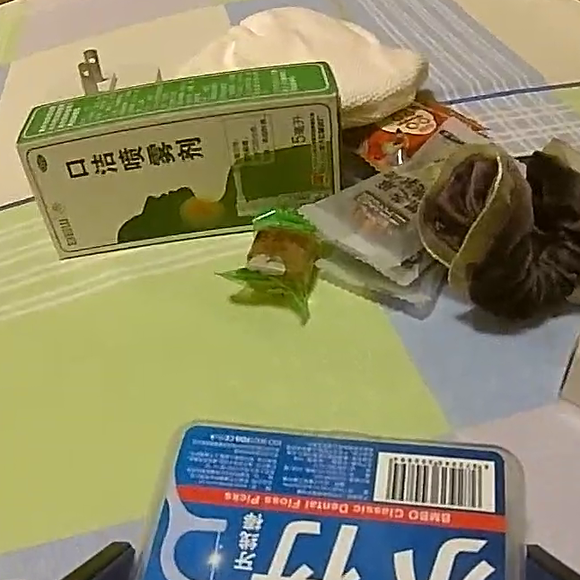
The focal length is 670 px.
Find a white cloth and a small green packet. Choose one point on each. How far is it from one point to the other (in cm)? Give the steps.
White cloth: pixel (381, 78), depth ≈ 25.7 cm
Small green packet: pixel (281, 268), depth ≈ 21.4 cm
Gap in the image plane ≈ 9.7 cm
Depth gap = 25.7 − 21.4 = 4.3 cm
Straight-line distance = √(gap in the image plane² + depth gap²) = √(9.7² + 4.3²) = 10.6 cm
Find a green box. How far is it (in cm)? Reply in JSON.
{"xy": [191, 155], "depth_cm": 22.0}
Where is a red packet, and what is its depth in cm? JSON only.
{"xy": [396, 139], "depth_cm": 25.9}
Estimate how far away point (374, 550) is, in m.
0.132
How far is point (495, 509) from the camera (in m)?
0.136
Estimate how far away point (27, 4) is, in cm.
42.7
